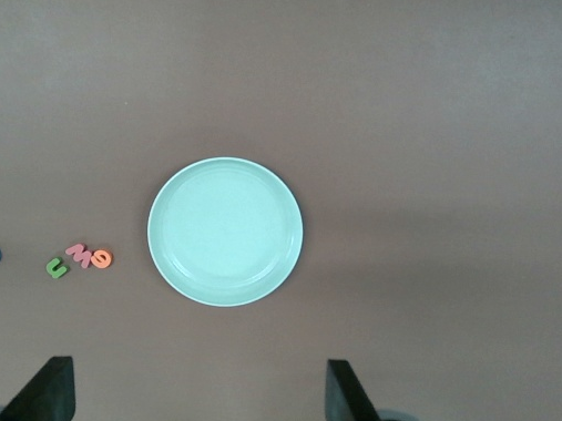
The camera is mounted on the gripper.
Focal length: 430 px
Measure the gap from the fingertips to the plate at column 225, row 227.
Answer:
~0.406 meters
